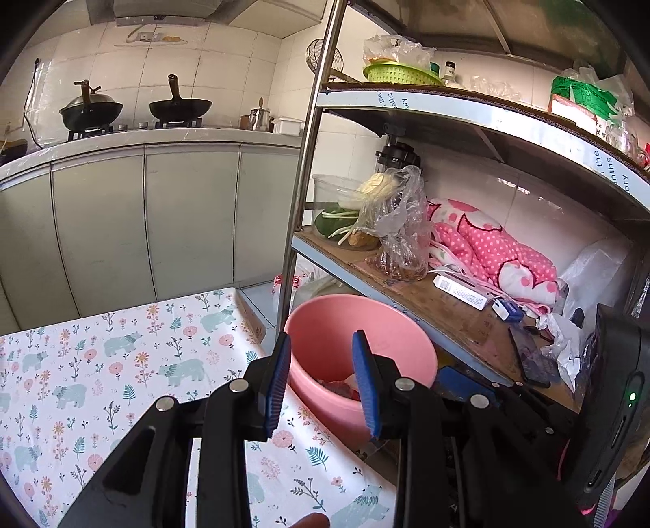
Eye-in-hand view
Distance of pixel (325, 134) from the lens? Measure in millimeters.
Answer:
Approximately 1058 mm.
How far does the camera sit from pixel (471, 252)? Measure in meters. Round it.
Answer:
Somewhere near 0.60 m.
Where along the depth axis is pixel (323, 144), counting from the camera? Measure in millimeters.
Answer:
Pixel (323, 144) sits about 1086 mm away.
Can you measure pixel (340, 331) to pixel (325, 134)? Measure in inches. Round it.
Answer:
Roughly 39 in in a straight line.
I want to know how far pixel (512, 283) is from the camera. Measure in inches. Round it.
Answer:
That's 20 in.
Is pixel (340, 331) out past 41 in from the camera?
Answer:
no
